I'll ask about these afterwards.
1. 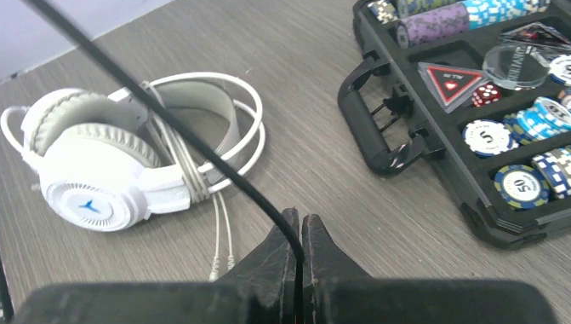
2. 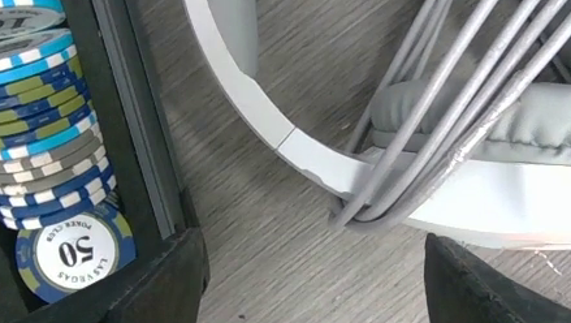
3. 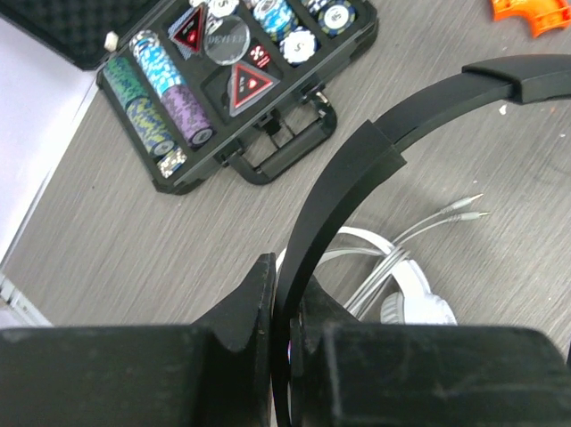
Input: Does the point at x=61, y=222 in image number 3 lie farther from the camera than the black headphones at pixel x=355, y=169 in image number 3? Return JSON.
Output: {"estimate": true}
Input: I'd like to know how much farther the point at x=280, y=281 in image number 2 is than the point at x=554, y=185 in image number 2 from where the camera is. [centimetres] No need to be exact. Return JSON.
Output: {"estimate_cm": 9}
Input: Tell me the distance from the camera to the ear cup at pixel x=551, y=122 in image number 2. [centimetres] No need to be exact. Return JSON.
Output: {"estimate_cm": 15}
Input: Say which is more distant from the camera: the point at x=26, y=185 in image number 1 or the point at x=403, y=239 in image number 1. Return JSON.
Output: {"estimate": "point at x=26, y=185 in image number 1"}
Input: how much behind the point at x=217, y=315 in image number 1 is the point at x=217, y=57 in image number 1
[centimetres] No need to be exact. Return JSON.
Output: {"estimate_cm": 48}
